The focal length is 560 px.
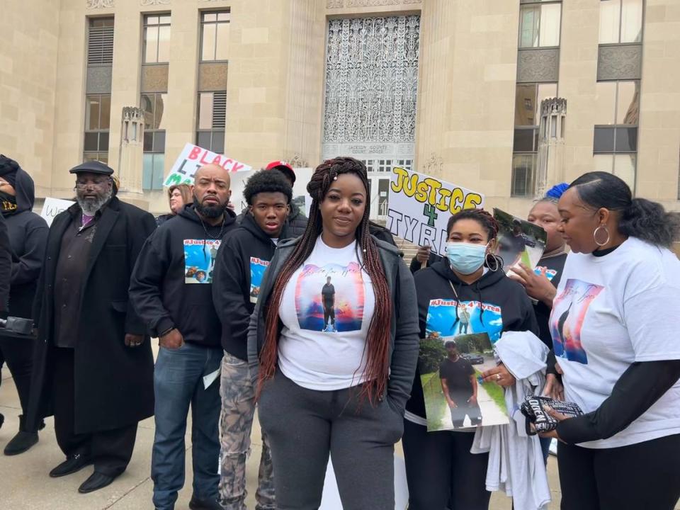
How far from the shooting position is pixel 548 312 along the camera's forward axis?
3350 millimetres

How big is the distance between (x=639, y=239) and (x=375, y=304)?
105 cm

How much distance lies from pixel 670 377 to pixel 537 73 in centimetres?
2081

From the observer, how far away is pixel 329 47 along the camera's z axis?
2336cm

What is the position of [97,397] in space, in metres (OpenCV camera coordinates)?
(-1.68, 0.99, 3.89)

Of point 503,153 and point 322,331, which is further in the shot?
point 503,153

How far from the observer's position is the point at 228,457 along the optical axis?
124 inches

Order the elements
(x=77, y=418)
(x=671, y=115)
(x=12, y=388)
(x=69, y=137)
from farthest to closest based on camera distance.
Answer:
(x=69, y=137) > (x=671, y=115) > (x=12, y=388) > (x=77, y=418)

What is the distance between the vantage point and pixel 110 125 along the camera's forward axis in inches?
949

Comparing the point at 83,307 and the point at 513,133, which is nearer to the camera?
the point at 83,307

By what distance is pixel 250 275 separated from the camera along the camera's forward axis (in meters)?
3.26

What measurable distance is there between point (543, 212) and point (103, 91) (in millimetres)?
25176

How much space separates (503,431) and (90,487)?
279cm

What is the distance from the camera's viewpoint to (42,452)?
4391 millimetres

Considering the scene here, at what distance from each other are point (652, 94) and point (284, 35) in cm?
1354

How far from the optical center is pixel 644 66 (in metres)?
19.4

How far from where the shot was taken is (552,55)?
2045cm

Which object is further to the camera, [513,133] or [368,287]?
[513,133]

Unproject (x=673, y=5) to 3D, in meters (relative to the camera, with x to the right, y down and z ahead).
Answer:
(11.45, -8.58, 19.28)

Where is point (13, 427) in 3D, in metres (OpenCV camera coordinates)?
(-2.84, 1.50, 4.89)

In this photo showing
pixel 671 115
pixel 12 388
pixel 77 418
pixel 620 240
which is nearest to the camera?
pixel 620 240

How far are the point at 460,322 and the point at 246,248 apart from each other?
1292mm

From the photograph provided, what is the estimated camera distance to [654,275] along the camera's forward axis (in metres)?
2.03
